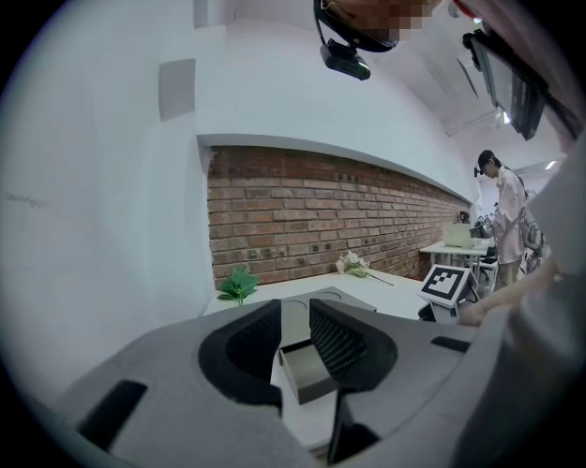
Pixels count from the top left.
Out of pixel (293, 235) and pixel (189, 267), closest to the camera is pixel (189, 267).
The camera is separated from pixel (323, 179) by 76.2 cm.
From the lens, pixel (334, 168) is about 78.6 cm away.
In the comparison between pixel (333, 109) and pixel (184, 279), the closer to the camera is pixel (184, 279).
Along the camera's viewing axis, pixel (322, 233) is 75.0 cm out.
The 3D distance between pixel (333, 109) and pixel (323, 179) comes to 41.3 cm.
